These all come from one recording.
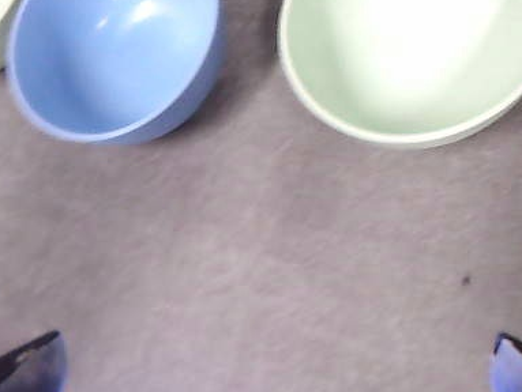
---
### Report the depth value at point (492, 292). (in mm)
Approx. 307 millimetres.

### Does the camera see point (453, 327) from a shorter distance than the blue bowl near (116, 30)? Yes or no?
Yes.

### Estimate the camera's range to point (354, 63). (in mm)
Approx. 356 millimetres.

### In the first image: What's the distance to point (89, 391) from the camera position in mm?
Approx. 365 millimetres.

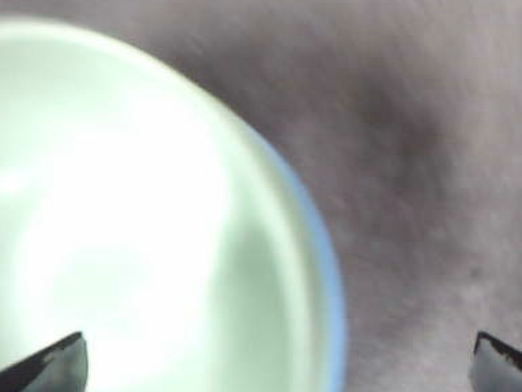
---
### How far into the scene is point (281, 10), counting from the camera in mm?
Approx. 212 millimetres.

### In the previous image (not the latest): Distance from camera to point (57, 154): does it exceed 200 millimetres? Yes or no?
Yes.

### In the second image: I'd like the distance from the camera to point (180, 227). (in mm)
Approx. 201 millimetres.

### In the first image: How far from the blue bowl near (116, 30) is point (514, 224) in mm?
Approx. 280 millimetres.

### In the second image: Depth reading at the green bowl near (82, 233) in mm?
Approx. 208 millimetres.

